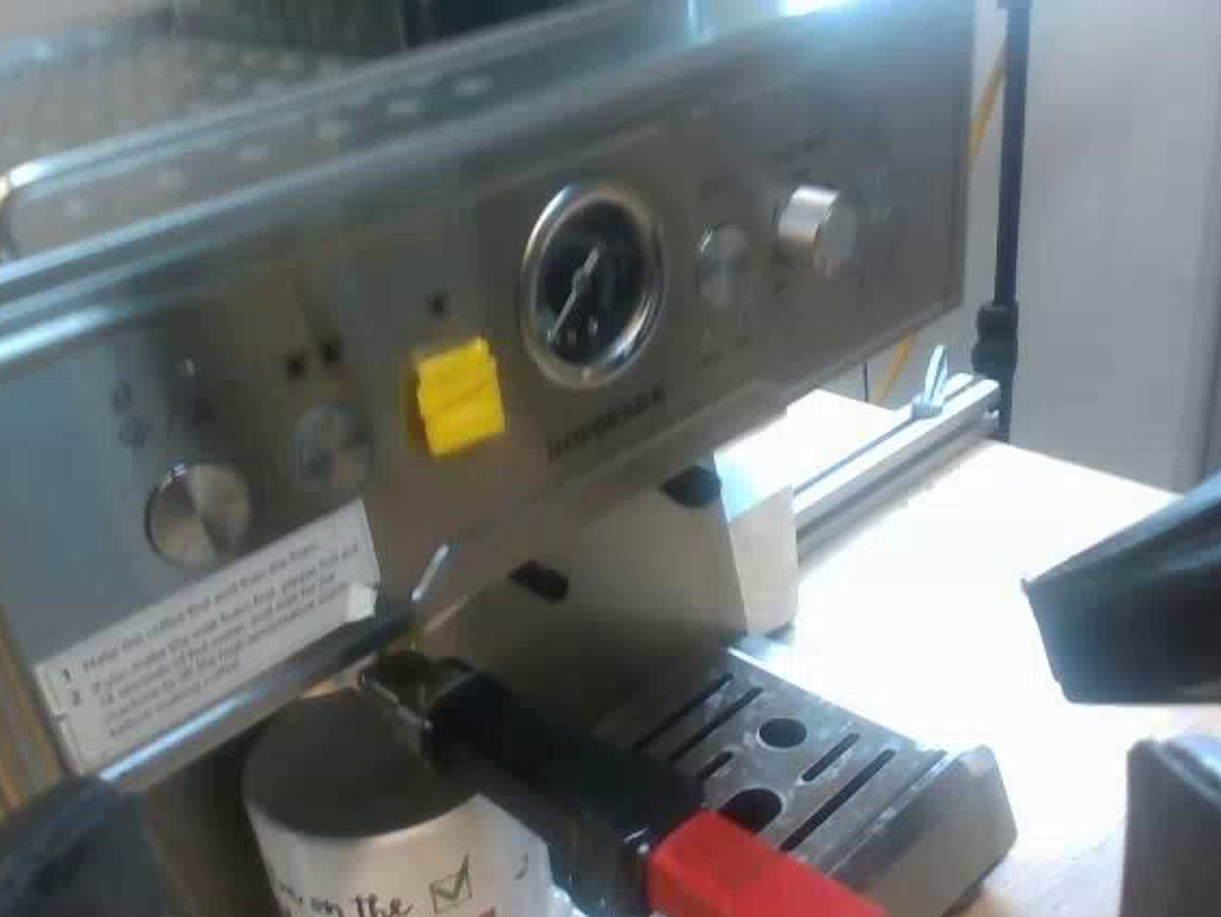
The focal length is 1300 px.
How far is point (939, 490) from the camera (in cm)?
75.1
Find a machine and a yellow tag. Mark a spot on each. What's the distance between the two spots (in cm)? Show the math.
Machine: pixel (538, 324), depth ≈ 28.1 cm
Yellow tag: pixel (458, 395), depth ≈ 26.7 cm
Gap across the image ≈ 2.3 cm
Depth gap = 28.1 - 26.7 = 1.4 cm
Straight-line distance = √(gap across the image² + depth gap²) = √(2.3² + 1.4²) = 2.7 cm
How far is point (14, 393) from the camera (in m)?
0.208
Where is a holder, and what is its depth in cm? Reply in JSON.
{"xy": [538, 756], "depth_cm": 28.7}
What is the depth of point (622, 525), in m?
0.496
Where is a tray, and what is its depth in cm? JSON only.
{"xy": [861, 788], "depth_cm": 46.8}
